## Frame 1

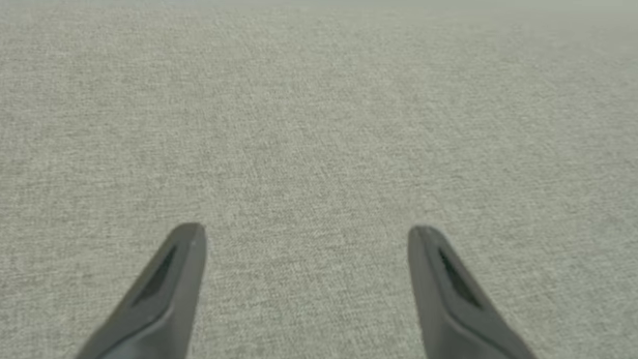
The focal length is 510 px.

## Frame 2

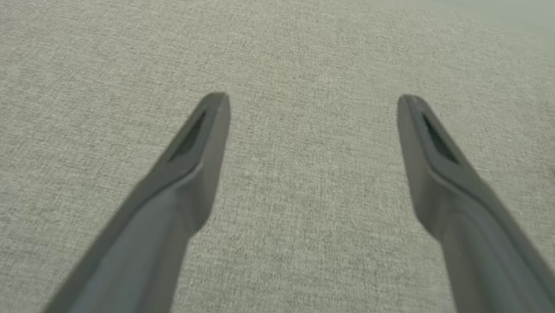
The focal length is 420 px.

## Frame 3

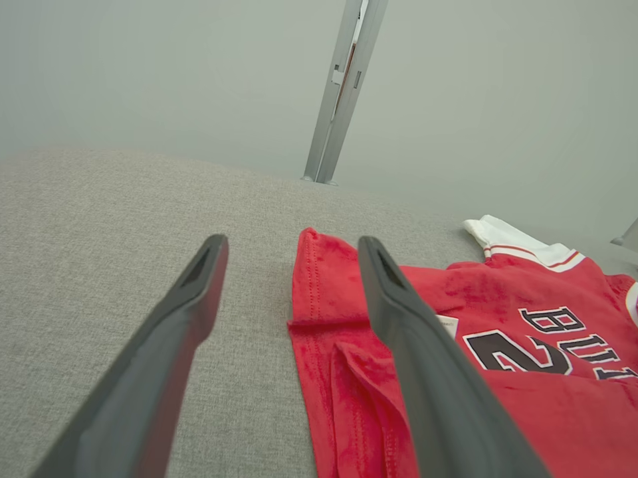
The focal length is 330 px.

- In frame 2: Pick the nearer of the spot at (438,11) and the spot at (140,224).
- the spot at (140,224)
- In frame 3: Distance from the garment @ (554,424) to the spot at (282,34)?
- around 71.3cm
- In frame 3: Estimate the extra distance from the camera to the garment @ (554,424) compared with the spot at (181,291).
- around 14.8cm
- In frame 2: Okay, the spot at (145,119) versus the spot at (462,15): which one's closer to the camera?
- the spot at (145,119)
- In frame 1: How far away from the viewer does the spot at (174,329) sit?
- around 7.8cm
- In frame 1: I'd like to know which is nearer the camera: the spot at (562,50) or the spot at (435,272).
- the spot at (435,272)
